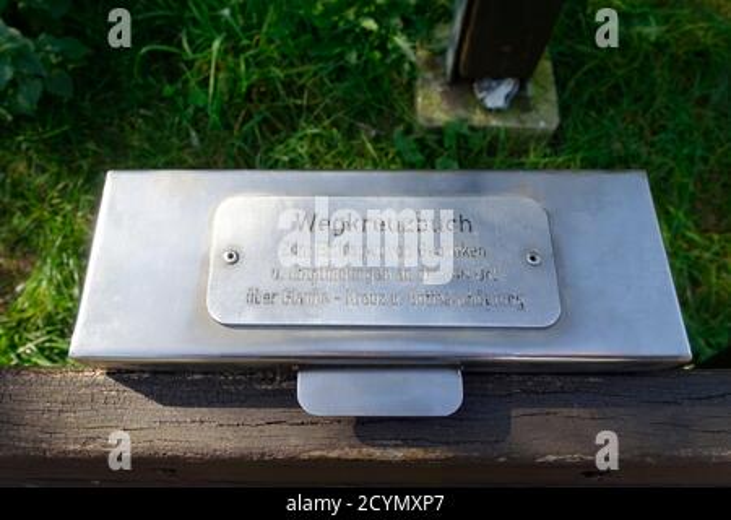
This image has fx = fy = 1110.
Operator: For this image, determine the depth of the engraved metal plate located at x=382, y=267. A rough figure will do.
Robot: It's roughly 73 centimeters from the lens.
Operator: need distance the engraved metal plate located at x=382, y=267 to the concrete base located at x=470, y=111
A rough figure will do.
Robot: Roughly 64 centimeters.
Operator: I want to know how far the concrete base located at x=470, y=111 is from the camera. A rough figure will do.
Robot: About 134 centimeters from the camera.
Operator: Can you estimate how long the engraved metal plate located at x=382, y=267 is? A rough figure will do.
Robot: Roughly 23 centimeters at its longest.
